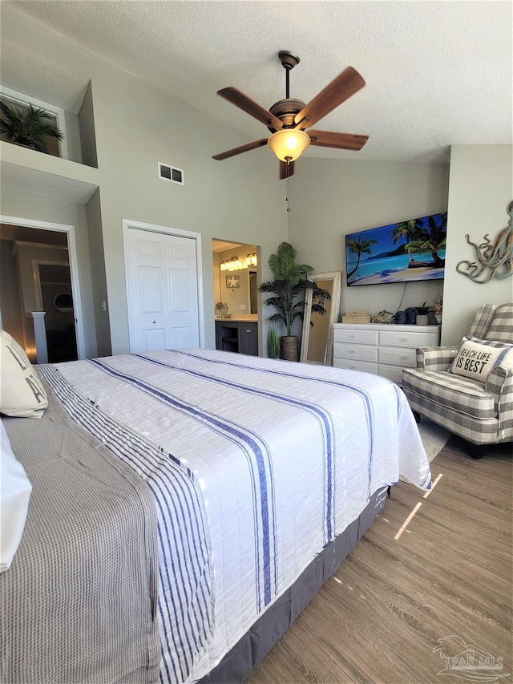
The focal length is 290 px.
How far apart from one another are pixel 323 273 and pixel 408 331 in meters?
1.77

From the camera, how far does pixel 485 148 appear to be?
301cm

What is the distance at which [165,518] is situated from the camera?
2.00 ft

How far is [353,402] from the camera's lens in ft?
3.90

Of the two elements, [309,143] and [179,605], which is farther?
[309,143]

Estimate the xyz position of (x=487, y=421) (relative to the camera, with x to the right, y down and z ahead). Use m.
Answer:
(1.64, 0.56, 2.07)

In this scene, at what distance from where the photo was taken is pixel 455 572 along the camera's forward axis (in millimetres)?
1250

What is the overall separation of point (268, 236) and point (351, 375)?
13.3ft

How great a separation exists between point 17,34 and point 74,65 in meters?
0.45

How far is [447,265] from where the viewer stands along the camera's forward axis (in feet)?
10.8

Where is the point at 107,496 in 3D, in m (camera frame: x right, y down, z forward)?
(-0.31, 0.32, 0.60)

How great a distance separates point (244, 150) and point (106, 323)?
7.90 ft

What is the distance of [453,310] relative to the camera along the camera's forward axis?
10.8ft

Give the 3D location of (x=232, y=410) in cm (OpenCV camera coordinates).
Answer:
(-9, 25, 107)

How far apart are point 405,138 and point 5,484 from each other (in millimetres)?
4297

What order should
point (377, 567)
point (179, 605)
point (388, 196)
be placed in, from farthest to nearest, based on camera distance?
1. point (388, 196)
2. point (377, 567)
3. point (179, 605)

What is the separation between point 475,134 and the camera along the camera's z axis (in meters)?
2.89

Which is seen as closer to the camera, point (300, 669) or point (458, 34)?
point (300, 669)

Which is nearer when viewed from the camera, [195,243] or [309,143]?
[309,143]

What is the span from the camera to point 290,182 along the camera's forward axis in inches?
202

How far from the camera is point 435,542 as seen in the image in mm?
1407

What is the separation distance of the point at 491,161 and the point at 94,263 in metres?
4.52

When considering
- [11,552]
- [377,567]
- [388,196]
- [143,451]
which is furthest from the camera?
[388,196]
